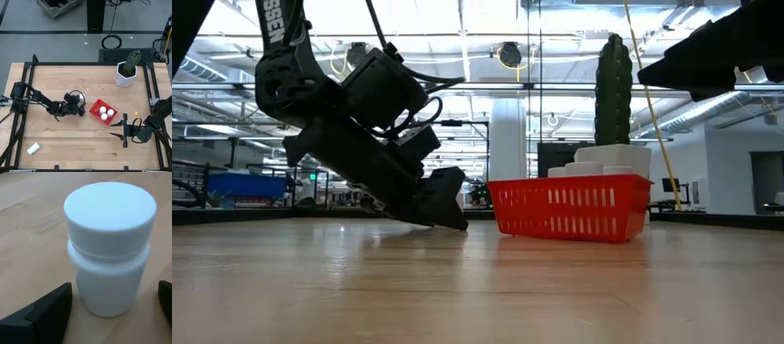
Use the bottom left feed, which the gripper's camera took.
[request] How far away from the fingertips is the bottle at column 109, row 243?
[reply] About 0.06 m from the bottle at column 109, row 243.
